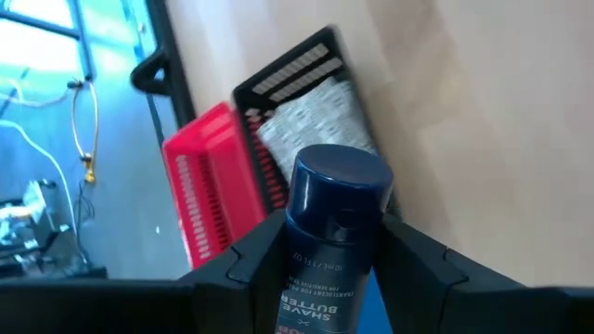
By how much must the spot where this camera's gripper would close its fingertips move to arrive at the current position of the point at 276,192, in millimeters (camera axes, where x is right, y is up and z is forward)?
(-32, -1, 164)

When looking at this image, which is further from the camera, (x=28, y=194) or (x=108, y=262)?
(x=28, y=194)

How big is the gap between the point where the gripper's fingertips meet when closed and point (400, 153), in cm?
16.0

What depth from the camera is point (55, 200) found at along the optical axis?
2.69m

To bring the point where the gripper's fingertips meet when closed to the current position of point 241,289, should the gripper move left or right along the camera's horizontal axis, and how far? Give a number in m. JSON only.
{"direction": "left", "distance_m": 0.021}

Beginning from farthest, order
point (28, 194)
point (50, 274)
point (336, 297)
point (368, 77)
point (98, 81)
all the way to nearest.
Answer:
point (28, 194)
point (50, 274)
point (98, 81)
point (368, 77)
point (336, 297)

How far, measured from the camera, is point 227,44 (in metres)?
0.35

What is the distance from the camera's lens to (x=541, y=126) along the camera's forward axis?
19.8 centimetres

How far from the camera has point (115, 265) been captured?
2.19 m

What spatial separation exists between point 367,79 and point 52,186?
3.38m

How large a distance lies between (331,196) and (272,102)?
221 millimetres

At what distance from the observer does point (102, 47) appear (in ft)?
6.99

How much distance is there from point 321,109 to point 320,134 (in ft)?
0.07

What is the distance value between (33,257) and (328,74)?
131.42 inches

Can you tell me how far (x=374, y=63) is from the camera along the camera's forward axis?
0.26m

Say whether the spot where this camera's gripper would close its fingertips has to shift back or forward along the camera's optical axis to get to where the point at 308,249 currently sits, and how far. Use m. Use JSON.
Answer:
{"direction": "back", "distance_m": 0.021}

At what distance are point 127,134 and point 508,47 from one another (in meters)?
2.23

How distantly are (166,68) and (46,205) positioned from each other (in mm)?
3022

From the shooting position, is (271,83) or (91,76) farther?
(91,76)

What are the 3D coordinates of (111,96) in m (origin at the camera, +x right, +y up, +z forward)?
(-1.321, 0.514, 2.093)

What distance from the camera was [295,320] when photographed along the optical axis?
96 millimetres

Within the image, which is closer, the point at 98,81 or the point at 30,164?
the point at 98,81

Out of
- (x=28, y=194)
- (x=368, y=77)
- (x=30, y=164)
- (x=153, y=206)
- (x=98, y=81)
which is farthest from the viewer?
(x=30, y=164)

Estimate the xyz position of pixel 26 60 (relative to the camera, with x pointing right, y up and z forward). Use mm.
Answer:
(-2618, 1047, 2849)

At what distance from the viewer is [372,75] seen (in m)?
0.26

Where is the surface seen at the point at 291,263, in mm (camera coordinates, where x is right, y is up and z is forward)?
(-2, -29, 93)

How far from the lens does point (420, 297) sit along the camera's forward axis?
0.07 meters
